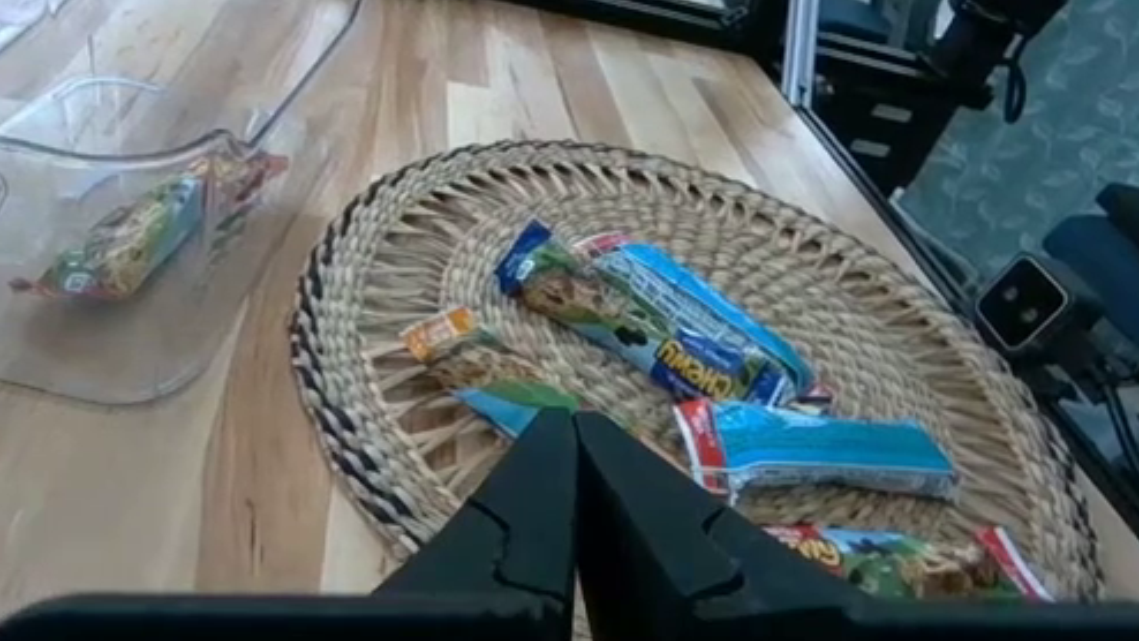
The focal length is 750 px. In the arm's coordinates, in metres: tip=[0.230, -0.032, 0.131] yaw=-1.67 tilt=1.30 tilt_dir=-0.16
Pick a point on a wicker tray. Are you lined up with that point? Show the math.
Wicker tray: at (971, 397)
Where the gripper would land if lowered vertically: below the picture
Offset right in the picture ≈ 0.232 m
Offset up in the picture ≈ 0.185 m
Picture right, in the arm's axes = (cos(yaw), sin(yaw)) = (cos(-1.67), sin(-1.67)) = (-0.099, -0.995)
Picture up, in the arm's axes = (-sin(yaw), cos(yaw)) = (0.995, -0.099)
Move = offset right × picture right + offset up × picture up = 0.232 × (-0.099, -0.995) + 0.185 × (0.995, -0.099) = (0.161, -0.249) m
Target = tip + move = (0.230, -0.032) + (0.161, -0.249) = (0.391, -0.281) m
Distance to move = √(0.161² + (-0.249)²) = 0.297 m
Lined up (within 0.02 m)? 0.297 ≥ 0.02, so no
